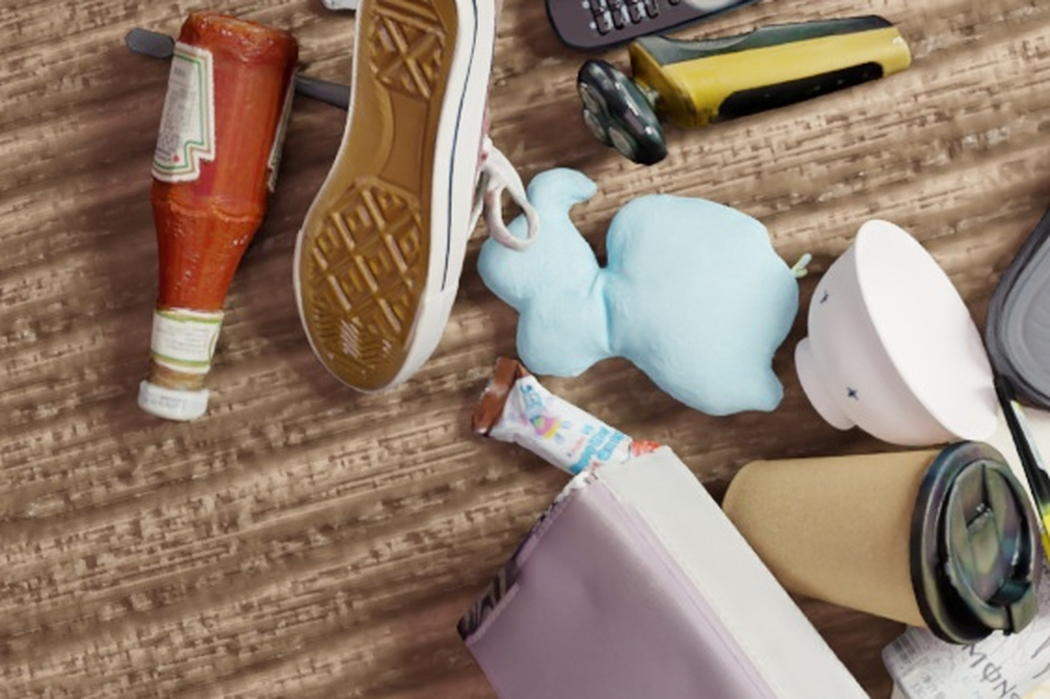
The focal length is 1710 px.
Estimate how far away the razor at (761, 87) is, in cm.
86.3
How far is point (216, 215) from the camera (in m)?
0.840
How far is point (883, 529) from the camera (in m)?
0.761
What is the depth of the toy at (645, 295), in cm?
86.2
